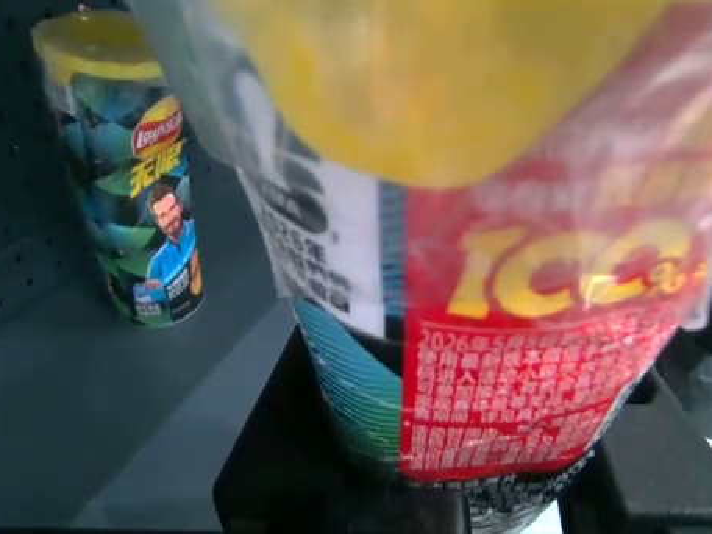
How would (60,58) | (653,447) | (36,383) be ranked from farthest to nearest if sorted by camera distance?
(36,383)
(60,58)
(653,447)

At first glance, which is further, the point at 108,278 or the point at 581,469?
the point at 108,278

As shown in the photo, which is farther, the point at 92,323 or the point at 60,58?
the point at 92,323

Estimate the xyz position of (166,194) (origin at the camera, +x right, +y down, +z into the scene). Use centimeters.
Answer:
(-12.2, -4.7, 35.0)

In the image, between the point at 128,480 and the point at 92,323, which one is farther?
the point at 92,323

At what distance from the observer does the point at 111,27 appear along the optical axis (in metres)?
0.296

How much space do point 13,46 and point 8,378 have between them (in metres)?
0.203

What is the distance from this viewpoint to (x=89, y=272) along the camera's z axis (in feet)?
1.392

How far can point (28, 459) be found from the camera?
1.013ft

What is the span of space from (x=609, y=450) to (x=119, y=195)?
12.28 inches

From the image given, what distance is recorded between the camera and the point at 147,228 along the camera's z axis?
1.130 feet

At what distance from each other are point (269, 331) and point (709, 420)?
1.329 feet

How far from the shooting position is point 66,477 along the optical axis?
0.998 feet

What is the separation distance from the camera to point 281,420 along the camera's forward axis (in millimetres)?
77

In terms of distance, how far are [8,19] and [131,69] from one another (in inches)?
4.02

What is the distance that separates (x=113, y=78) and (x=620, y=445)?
29.0 cm

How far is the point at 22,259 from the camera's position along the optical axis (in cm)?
37.9

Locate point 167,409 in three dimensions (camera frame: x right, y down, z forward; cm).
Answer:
(-12.0, 9.2, 34.5)

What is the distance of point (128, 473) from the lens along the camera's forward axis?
0.310m

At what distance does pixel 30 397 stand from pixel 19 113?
17.7cm

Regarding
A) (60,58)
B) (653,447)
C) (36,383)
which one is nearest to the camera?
(653,447)

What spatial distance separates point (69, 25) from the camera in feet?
0.941

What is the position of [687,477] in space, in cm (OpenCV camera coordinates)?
(4.4, 2.8, 6.4)
